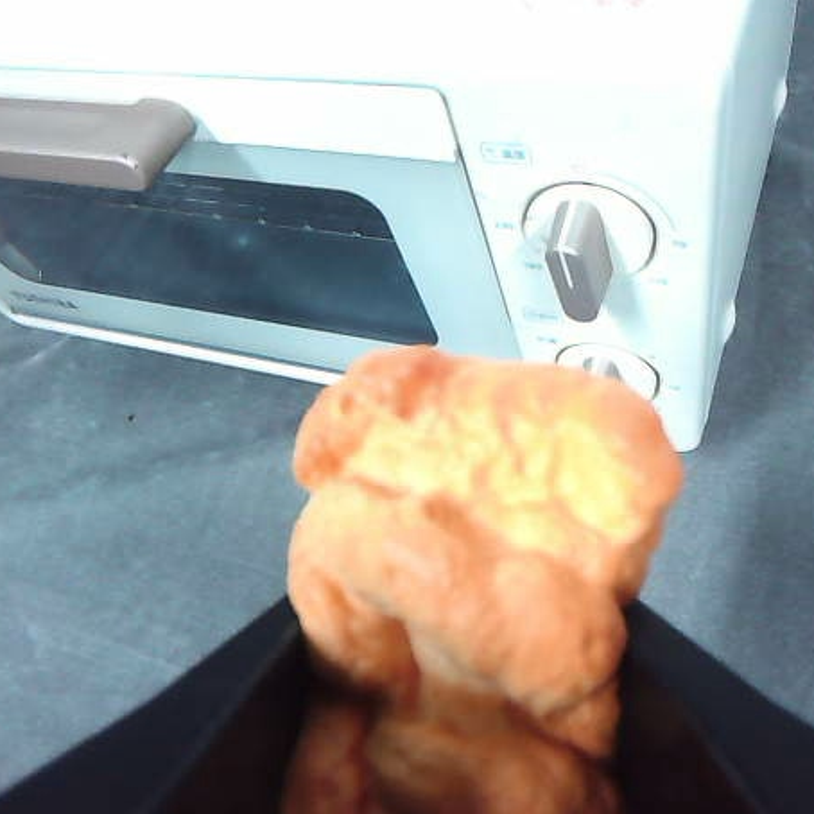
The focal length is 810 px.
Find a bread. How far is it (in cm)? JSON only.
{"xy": [477, 531], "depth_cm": 9.3}
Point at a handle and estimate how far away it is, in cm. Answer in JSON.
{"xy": [113, 146], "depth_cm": 22.3}
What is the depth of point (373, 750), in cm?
9.3
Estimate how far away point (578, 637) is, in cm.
8.8
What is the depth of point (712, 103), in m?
0.173
